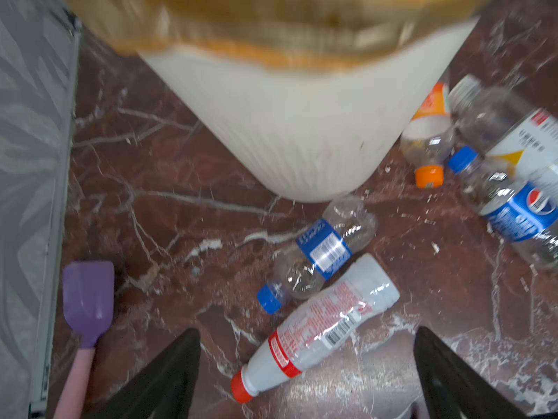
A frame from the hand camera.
How far forward is the white red-capped bottle at 320,322, measured from the fingertips along where the gripper points?
Answer: around 10.2 centimeters
sideways offset the white red-capped bottle at 320,322 vs gripper
Answer: right by 1.5 centimeters
On which side, left or right, of the fingers is the small blue-label bottle at 320,250?
Answer: right
Along the approach axis only, how far from the fingertips to the small blue-label bottle at 320,250?
Answer: around 14.5 centimeters
